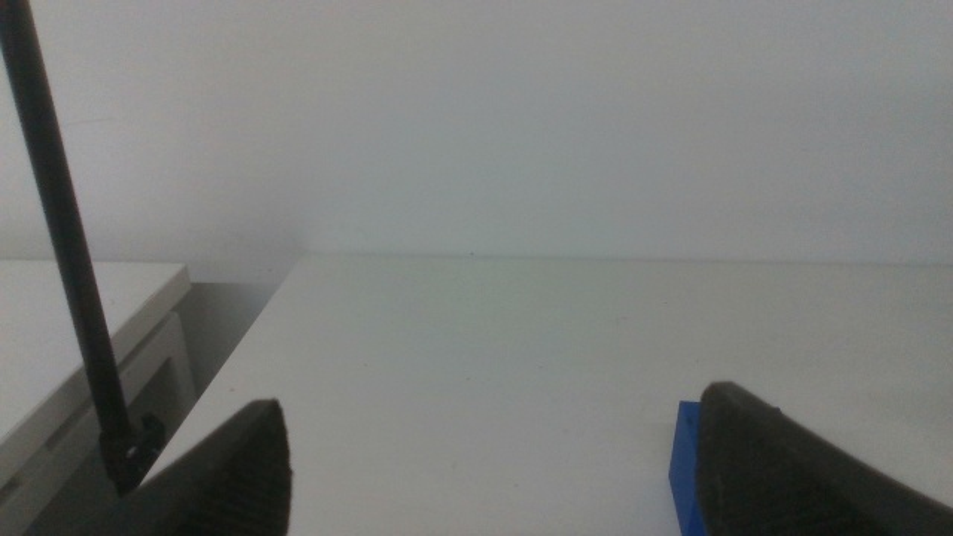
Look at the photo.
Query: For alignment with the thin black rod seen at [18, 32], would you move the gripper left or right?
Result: left
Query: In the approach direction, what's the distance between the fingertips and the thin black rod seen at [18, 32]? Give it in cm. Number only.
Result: 29.0
